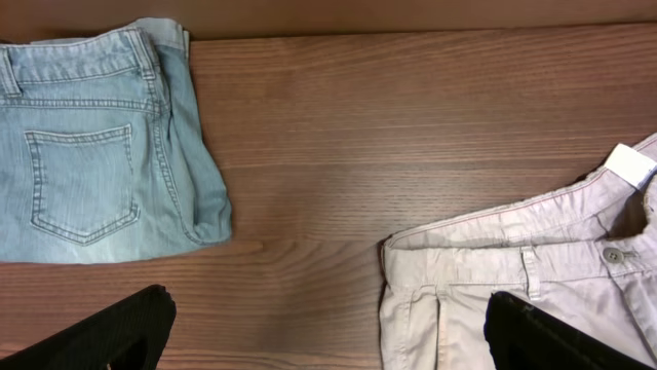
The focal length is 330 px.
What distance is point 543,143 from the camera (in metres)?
0.381

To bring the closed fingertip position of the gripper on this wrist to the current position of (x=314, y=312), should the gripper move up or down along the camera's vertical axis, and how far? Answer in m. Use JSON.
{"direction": "down", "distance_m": 0.108}

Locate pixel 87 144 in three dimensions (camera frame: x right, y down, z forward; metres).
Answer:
(-0.273, -0.047, 0.372)

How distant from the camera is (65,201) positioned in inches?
14.79

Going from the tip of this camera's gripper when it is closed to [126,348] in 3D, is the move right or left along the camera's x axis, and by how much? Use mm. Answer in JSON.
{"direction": "left", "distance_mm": 46}

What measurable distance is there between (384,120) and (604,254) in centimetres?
28.1

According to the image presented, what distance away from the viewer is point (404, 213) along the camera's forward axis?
1.249ft

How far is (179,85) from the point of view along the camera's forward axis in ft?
1.283

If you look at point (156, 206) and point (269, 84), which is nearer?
point (156, 206)

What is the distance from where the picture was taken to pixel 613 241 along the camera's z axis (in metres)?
0.357

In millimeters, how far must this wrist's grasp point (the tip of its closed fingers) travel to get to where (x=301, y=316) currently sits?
301

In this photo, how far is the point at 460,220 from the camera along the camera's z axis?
1.228 ft

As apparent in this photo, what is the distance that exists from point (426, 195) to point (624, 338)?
9.91 inches

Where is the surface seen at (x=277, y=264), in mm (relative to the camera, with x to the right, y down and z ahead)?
(-60, 90, 382)

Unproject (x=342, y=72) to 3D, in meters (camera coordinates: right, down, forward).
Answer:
(0.015, -0.139, 0.409)

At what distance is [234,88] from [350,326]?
31.4cm

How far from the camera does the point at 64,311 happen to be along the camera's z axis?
1.281 feet

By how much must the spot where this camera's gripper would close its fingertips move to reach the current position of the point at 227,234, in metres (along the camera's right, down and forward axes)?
(-0.108, 0.018, 0.260)

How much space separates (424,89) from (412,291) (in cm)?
23.4

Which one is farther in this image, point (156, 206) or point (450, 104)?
point (450, 104)

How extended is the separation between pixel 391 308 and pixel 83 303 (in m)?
0.360

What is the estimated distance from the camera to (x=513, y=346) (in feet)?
0.269

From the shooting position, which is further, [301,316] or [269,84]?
[269,84]

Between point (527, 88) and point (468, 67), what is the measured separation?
2.85 inches

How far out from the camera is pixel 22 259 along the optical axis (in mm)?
373
